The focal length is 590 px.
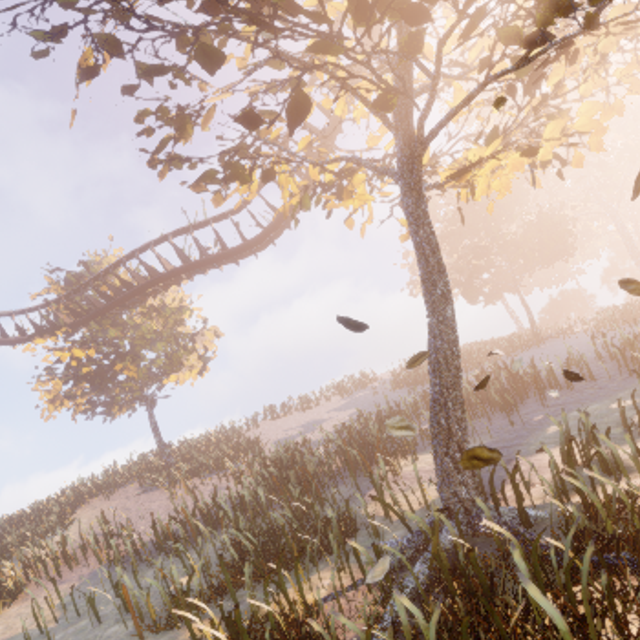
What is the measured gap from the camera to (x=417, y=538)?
8.48 metres

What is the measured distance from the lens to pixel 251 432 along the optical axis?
1509 inches

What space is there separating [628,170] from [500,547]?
4651 cm

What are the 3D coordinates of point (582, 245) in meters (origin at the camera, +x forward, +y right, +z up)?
(55.57, 25.27, 6.88)

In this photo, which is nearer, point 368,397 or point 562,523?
point 562,523

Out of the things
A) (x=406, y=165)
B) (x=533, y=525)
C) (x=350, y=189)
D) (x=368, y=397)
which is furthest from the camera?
(x=368, y=397)

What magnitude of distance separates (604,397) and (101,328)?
75.7 ft

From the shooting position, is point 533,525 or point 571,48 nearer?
point 533,525

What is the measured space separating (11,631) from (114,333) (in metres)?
14.8

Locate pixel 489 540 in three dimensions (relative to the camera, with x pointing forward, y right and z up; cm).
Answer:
(821, 247, -323)

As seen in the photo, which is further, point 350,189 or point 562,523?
point 350,189

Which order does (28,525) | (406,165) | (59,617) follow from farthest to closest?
(28,525)
(59,617)
(406,165)

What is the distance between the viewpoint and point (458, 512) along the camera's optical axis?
25.1ft

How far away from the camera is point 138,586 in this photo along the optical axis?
12544mm

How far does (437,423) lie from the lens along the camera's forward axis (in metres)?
8.48

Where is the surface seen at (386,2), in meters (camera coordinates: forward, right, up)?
(6.75, 0.77, 3.51)

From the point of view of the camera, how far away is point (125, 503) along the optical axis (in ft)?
86.9

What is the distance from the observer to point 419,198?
892 centimetres

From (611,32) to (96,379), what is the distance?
24.3 m

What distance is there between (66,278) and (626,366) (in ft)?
87.7

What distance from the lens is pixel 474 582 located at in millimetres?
6017

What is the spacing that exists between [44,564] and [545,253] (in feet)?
107

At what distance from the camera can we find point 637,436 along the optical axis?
10461mm
